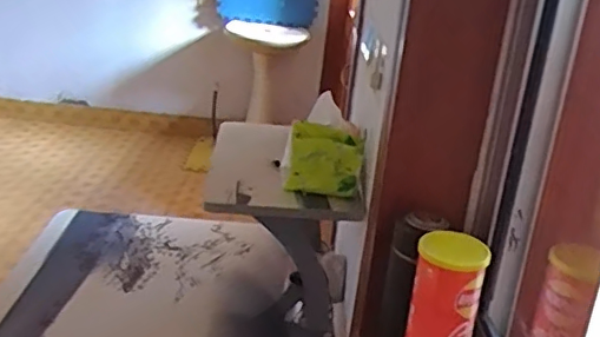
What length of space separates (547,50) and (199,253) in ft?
2.760

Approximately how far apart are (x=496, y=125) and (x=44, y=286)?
2.711ft

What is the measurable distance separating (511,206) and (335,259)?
0.580 metres

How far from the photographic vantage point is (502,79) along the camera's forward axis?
28.85 inches

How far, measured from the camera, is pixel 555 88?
717 mm

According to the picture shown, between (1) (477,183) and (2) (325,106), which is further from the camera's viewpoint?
(2) (325,106)

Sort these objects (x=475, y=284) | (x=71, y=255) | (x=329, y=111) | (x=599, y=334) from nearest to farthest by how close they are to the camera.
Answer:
(x=475, y=284), (x=329, y=111), (x=71, y=255), (x=599, y=334)

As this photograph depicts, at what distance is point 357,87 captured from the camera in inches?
54.91

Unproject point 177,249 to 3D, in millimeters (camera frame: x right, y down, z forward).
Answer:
(-244, 161, 1330)

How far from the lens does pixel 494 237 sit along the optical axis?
74.8 centimetres

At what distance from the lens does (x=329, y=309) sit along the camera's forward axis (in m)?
1.147

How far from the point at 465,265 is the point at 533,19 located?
26.5 centimetres

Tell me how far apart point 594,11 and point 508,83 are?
12.6cm

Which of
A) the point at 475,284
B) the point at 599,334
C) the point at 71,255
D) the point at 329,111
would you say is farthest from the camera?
the point at 599,334

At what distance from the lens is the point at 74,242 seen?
4.191ft

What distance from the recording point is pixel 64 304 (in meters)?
1.123

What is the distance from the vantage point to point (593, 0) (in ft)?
2.340

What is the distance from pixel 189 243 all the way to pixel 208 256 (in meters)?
0.059

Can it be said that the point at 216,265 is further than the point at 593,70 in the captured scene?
Yes

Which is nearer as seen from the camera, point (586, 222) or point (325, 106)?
point (586, 222)

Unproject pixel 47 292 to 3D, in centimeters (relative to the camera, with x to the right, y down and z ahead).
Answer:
(-43.3, 21.4, 115.4)

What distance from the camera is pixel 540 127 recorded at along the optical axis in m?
0.716

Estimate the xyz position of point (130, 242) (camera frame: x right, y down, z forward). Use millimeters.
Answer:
(-337, 146, 1329)
